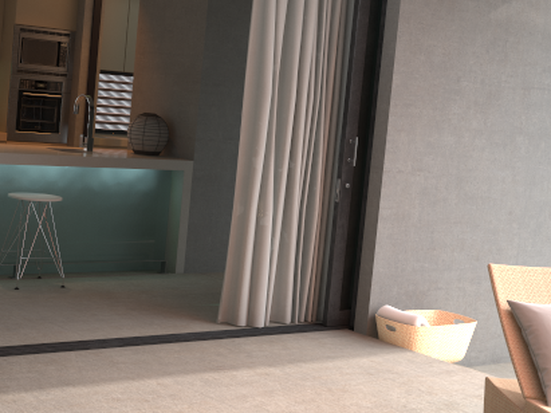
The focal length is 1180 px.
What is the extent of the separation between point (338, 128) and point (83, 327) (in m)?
2.13

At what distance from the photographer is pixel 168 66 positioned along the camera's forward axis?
31.8 ft

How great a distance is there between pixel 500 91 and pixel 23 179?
349 centimetres

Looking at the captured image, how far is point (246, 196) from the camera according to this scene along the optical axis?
7.58 meters

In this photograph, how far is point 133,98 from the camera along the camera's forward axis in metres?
10.1

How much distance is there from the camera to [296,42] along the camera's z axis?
7.57 metres

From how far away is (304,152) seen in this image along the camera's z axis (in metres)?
7.75

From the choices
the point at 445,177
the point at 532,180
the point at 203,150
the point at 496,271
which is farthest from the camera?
the point at 203,150

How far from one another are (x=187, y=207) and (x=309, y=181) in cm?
178

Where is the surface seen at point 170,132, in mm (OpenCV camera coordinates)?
(-845, -604, 9647)

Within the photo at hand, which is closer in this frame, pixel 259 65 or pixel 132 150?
pixel 259 65

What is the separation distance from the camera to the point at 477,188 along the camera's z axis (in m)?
8.29

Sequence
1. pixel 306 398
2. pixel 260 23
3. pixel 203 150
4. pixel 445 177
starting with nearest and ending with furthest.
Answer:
1. pixel 306 398
2. pixel 260 23
3. pixel 445 177
4. pixel 203 150

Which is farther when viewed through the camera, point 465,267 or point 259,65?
point 465,267

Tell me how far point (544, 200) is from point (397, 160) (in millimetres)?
1596

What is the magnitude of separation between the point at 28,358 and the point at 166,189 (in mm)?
3220

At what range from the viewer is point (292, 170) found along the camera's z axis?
7707mm

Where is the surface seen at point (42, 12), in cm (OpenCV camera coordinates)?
(-207, -173, 1064)

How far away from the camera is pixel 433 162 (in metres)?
7.98

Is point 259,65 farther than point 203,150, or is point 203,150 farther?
point 203,150

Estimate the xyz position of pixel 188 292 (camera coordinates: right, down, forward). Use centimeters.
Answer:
(-63, 63, 865)

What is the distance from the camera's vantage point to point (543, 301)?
5.71 metres

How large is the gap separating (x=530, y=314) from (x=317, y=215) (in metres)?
2.55
